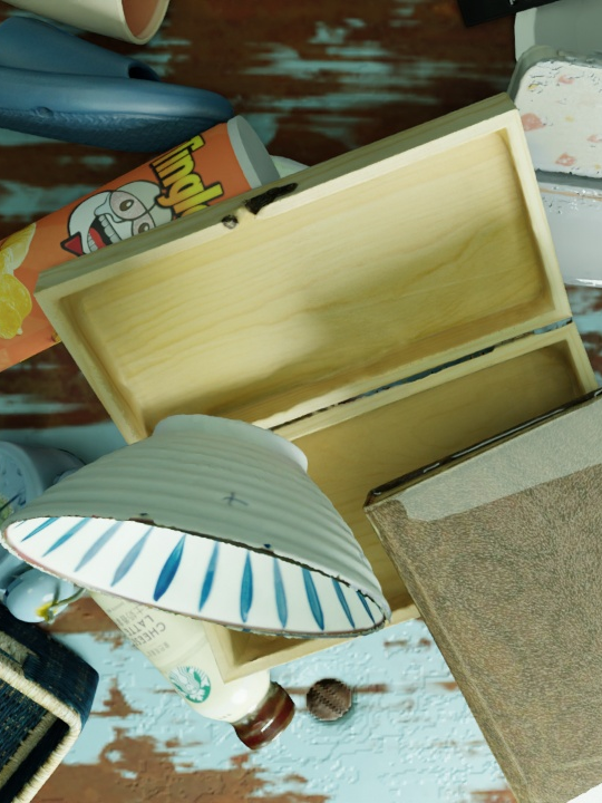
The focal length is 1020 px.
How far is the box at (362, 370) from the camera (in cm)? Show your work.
Opposite edges: (39, 304), (519, 114)
Real span ≈ 27.5 cm
Span in pixels = sqrt((519 - 39)^2 + (304 - 114)^2) = 516 px
Distance from the camera = focal length * real span / span in pixels = 1020 * 27.5 / 516 = 54.4 cm
